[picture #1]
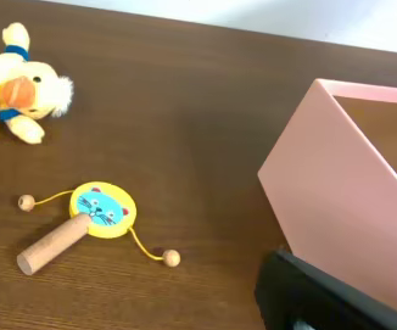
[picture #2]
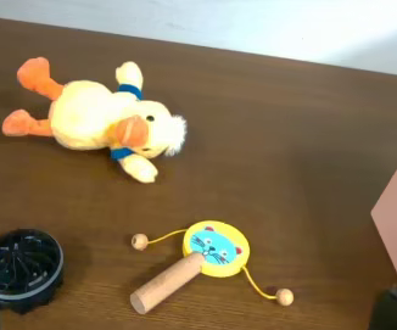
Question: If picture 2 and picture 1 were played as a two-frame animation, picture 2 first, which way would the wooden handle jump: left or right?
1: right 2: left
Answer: 2

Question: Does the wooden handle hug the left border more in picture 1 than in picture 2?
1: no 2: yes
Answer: 2

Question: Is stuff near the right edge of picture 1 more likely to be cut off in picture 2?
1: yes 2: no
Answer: 1

